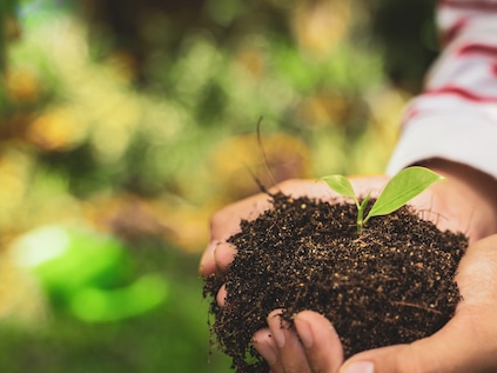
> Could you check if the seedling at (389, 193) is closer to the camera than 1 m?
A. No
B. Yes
B. Yes
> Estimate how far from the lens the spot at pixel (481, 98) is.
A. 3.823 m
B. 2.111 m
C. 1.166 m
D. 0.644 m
D. 0.644 m
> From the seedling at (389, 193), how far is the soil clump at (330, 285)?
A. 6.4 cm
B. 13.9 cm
A. 6.4 cm
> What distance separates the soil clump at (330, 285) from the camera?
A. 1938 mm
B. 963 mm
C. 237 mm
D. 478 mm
D. 478 mm
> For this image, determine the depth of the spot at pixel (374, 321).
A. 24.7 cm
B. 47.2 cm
B. 47.2 cm
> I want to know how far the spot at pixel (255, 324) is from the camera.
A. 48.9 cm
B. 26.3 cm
A. 48.9 cm
